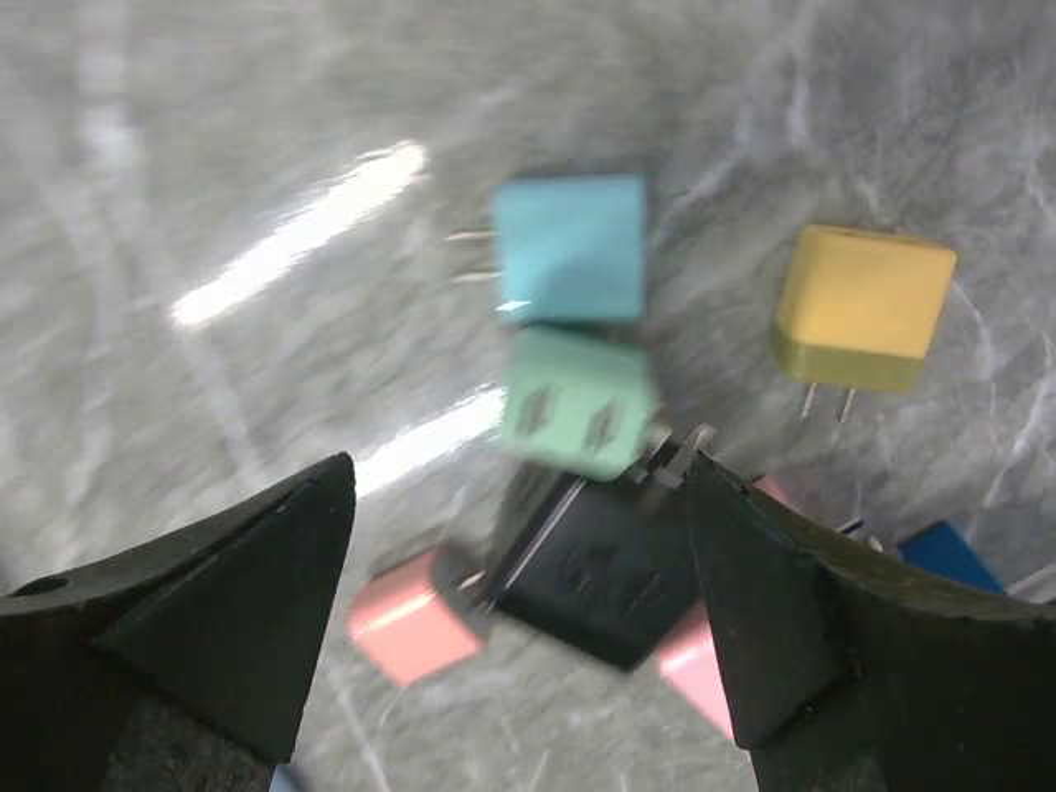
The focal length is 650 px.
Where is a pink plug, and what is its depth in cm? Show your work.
Position in the image: (416, 622)
Edges: (394, 567), (445, 668)
Size in the image = sqrt((445 - 394)^2 + (668 - 567)^2) = 113 px
Physical size ≈ 4.5 cm
Distance from the camera = focal length * physical size / size in the image = 650 * 4.5 / 113 = 25.9 cm
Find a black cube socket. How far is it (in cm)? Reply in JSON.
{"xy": [591, 568], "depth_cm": 19.2}
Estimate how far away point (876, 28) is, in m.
0.18
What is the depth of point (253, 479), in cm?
26.1
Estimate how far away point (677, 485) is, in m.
0.20
